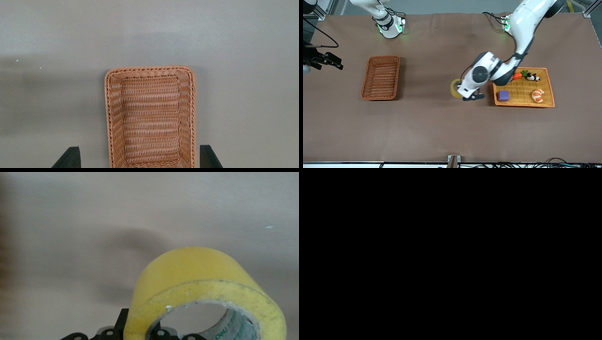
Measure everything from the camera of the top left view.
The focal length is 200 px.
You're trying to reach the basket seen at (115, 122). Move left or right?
left
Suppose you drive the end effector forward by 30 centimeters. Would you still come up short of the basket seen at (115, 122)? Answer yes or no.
yes
